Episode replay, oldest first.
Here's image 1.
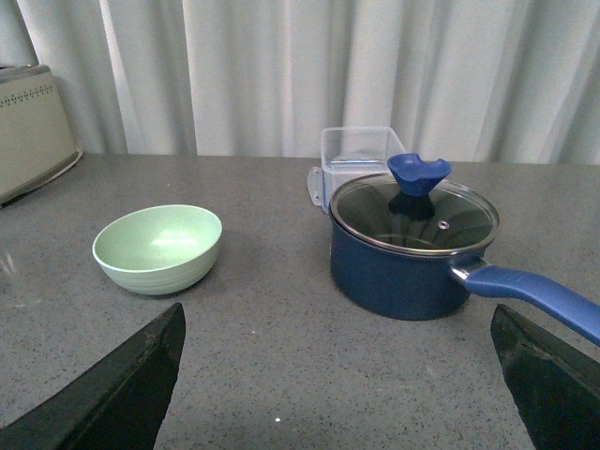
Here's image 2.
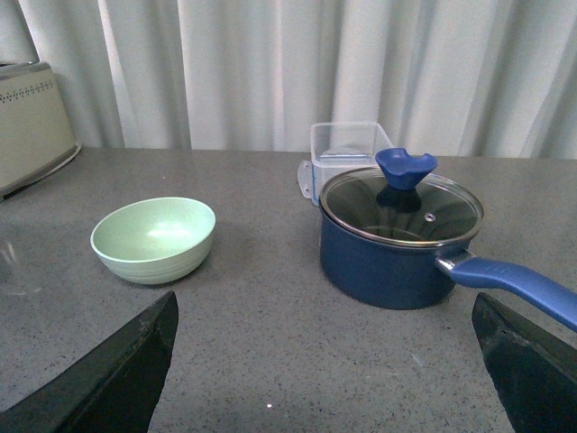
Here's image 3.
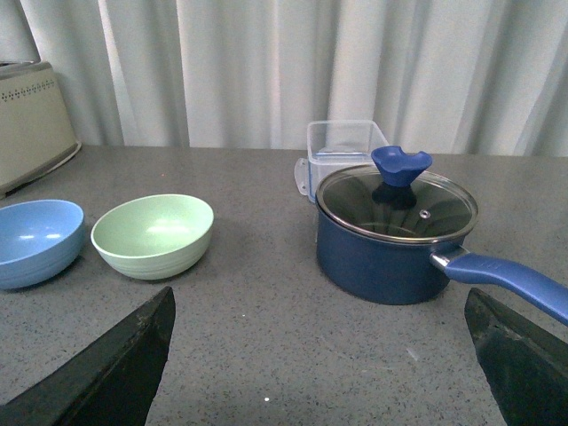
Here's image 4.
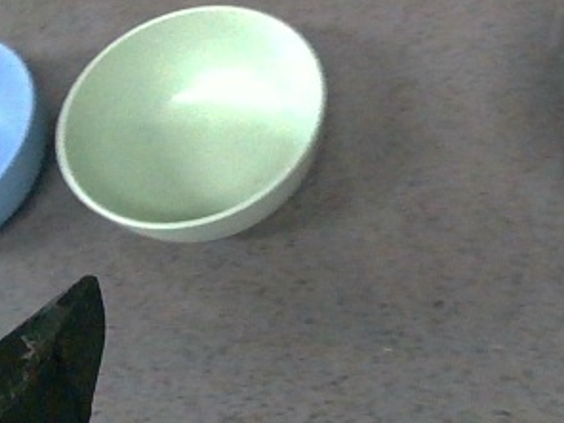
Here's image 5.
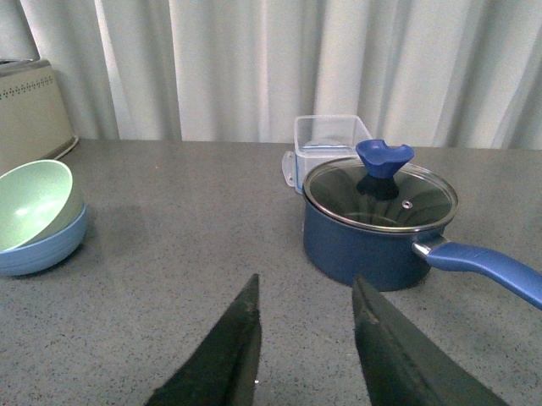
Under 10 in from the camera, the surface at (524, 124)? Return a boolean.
False
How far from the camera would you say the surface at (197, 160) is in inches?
27.2
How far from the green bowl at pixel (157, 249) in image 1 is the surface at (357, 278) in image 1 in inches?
9.8
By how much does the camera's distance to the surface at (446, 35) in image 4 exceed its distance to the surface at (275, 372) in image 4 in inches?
3.1
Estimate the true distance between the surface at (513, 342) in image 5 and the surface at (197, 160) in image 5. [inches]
22.8
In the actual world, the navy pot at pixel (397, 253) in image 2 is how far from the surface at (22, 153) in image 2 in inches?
25.0
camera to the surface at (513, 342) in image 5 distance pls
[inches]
12.5
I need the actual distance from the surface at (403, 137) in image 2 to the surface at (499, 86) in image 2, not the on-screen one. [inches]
8.3
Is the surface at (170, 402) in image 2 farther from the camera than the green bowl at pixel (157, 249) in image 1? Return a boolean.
False
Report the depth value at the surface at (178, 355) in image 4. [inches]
14.9
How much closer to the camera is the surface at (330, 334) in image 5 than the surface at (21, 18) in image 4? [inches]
7.8
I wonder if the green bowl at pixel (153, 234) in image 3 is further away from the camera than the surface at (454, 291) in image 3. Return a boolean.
True
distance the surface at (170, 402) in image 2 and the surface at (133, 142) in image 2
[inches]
25.5
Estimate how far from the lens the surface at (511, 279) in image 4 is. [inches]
14.2
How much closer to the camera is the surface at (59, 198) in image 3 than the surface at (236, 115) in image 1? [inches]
6.9
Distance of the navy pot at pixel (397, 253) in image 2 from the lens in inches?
12.9
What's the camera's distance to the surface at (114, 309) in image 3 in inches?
14.4
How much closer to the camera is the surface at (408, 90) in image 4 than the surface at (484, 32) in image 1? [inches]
8.1
